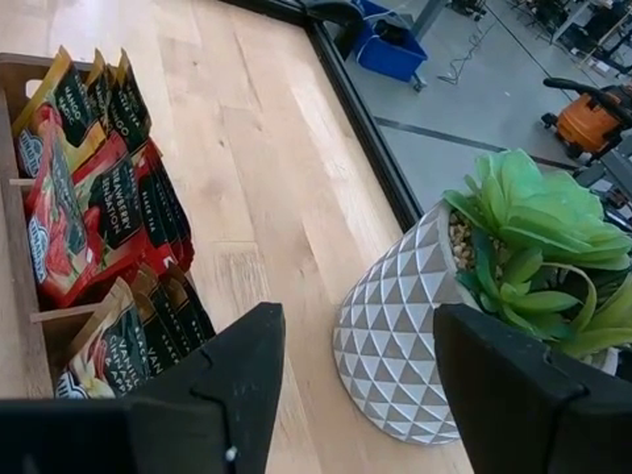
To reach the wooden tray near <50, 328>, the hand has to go left.
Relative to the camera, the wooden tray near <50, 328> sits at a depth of eighteen centimetres.
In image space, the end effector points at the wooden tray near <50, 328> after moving down.
